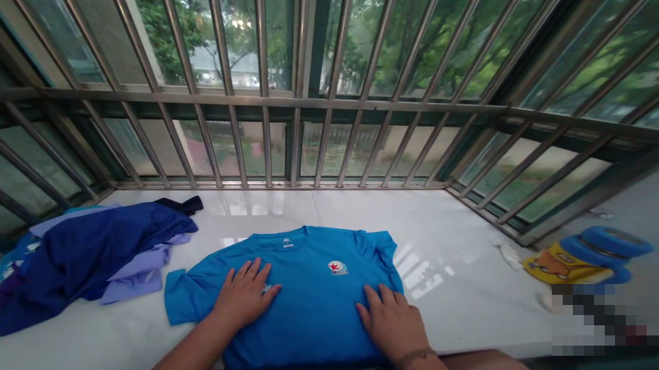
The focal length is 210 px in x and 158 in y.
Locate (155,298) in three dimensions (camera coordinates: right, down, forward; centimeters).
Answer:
(-38.0, 32.9, 38.8)

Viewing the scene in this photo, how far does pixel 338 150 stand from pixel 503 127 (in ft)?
16.960

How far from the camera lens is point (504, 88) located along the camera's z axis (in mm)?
862

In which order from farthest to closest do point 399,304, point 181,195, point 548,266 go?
1. point 181,195
2. point 548,266
3. point 399,304

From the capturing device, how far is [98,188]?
2.313ft

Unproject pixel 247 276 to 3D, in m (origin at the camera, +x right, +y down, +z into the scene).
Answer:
(-0.190, 0.284, 0.449)

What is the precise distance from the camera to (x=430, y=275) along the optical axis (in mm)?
1207

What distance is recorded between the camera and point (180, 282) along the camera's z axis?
42.1 cm

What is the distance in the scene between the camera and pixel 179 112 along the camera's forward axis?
0.672 m

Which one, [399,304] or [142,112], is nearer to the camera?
[399,304]

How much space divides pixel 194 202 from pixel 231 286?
1.486ft

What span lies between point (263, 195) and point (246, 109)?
17.43 inches

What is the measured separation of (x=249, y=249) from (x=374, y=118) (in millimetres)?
726

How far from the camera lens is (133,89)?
564 millimetres

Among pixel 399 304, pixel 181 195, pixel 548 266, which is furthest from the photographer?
pixel 181 195

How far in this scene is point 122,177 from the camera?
28.61 inches

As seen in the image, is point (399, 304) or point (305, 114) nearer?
point (399, 304)

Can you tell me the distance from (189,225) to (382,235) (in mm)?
601

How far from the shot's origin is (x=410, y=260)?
1308 mm

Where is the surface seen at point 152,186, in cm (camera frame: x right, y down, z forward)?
(-70.7, 0.6, 75.4)

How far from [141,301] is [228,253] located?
0.706 feet

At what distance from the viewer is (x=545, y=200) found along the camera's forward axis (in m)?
0.821
